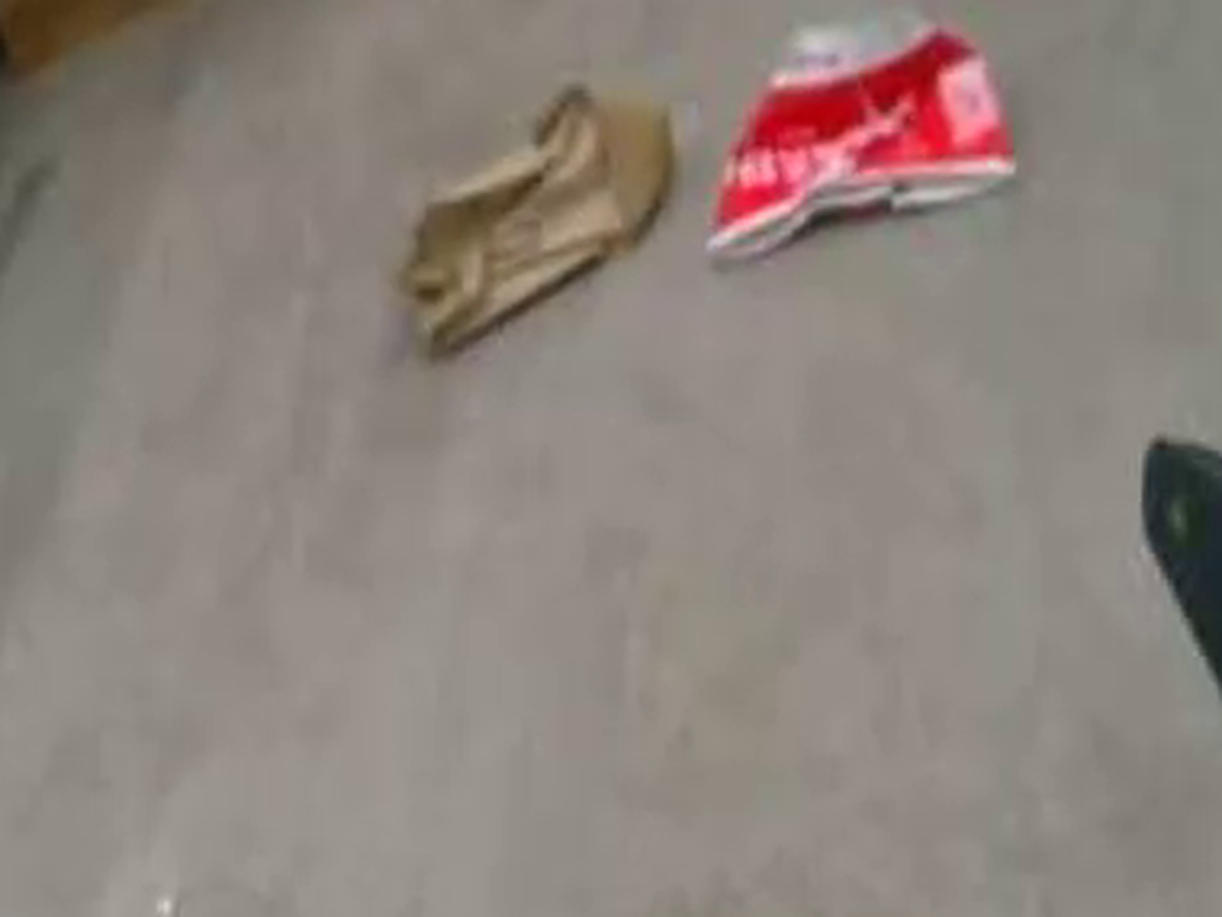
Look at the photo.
Operator: I'd like the real length of the red-white packet at pixel (882, 120), please.
Robot: 14.7 cm
Operator: How far back from the lens is the red-white packet at pixel (882, 120)?
Robot: 87.6 cm
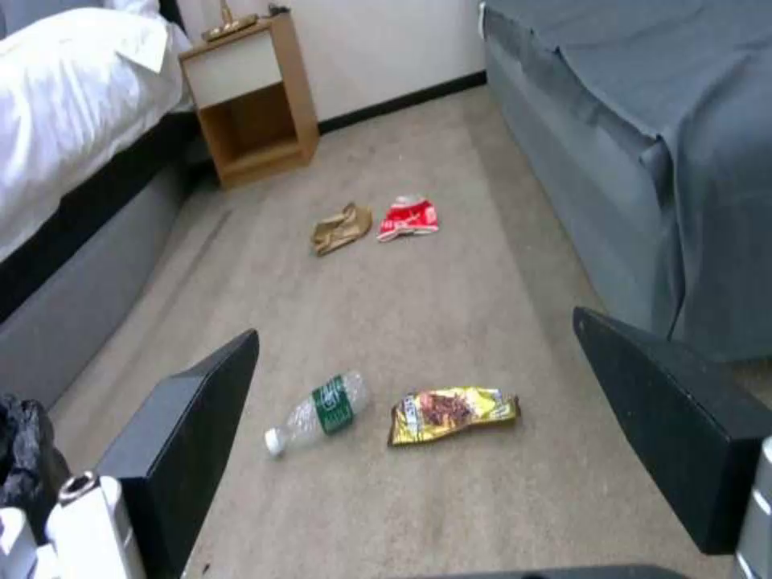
Operator: I'd like the real length of the yellow-brown snack wrapper at pixel (425, 416), please.
Robot: 19.7 cm
Operator: How far back from the lens is the black bag at pixel (33, 469)?
Robot: 38.6 cm
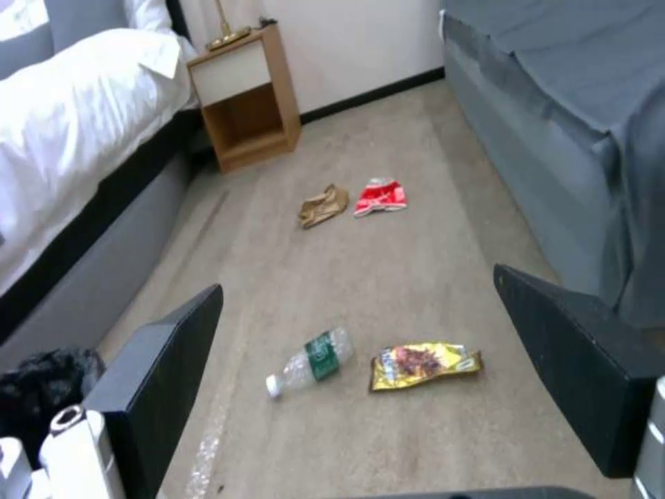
Operator: How far back from the lens is the yellow-brown snack wrapper at pixel (402, 366)?
Robot: 65.0 cm
